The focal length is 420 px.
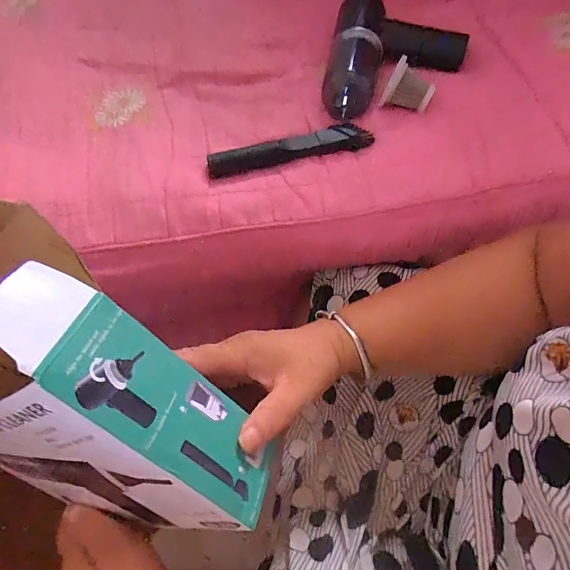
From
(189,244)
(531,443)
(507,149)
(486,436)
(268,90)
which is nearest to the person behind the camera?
(531,443)

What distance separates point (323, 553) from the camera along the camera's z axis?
34.2cm

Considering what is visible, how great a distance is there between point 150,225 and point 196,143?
11.2cm

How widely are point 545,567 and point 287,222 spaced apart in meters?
0.291

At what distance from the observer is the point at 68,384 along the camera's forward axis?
201 millimetres

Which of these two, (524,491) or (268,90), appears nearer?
(524,491)

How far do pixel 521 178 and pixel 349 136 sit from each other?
17.1cm

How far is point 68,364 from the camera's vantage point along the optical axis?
203 mm

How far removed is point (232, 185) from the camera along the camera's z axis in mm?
391

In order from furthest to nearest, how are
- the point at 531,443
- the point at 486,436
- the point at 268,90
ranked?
the point at 268,90 > the point at 486,436 > the point at 531,443

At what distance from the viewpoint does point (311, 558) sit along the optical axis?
1.120ft

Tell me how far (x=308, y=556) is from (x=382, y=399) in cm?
14.9

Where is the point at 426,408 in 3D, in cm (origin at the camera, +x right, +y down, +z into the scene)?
(13.3, 11.6, 40.0)

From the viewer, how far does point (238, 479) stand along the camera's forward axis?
0.258 meters

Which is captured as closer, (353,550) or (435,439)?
(353,550)

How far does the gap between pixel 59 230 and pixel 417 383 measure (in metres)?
0.352

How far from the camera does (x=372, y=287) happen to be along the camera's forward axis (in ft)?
1.367

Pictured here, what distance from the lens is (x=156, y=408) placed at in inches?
9.09

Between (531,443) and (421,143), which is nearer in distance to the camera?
(531,443)

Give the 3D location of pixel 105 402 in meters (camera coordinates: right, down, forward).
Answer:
(-0.088, 0.058, 0.211)

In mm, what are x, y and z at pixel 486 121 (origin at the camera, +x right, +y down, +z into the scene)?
(209, -170, 437)

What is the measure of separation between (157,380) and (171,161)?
0.252 metres

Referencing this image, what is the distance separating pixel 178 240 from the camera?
378 millimetres
